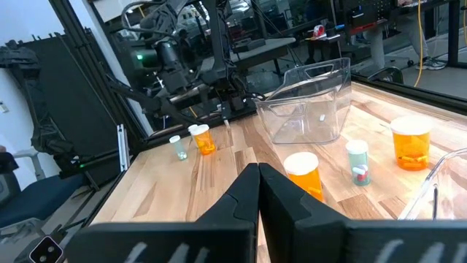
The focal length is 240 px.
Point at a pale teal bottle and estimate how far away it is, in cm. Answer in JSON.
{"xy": [357, 145], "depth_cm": 31.9}
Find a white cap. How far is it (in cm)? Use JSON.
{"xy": [300, 163], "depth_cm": 31.8}
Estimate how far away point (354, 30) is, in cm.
214.2
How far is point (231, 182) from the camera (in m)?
0.45
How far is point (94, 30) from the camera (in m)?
3.14
